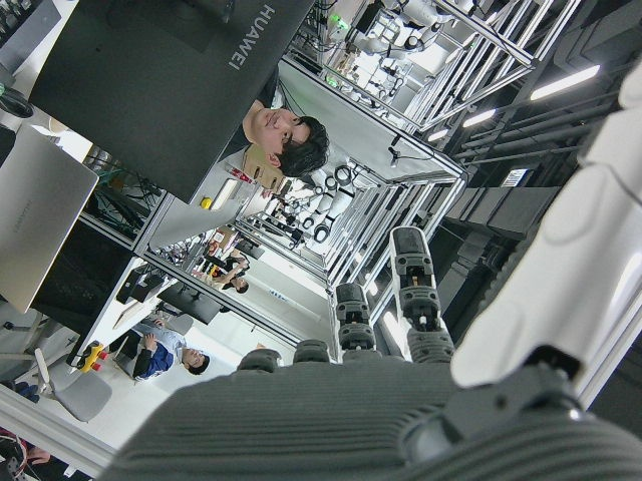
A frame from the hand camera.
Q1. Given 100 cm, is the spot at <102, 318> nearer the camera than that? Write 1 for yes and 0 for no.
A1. 0

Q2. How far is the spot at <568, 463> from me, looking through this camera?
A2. 6.5 cm

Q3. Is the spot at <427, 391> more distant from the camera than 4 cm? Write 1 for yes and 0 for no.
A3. 1

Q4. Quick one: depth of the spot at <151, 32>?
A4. 71.1 cm

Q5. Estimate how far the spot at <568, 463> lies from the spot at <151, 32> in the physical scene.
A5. 79.4 cm

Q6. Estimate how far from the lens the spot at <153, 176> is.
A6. 71.8 cm

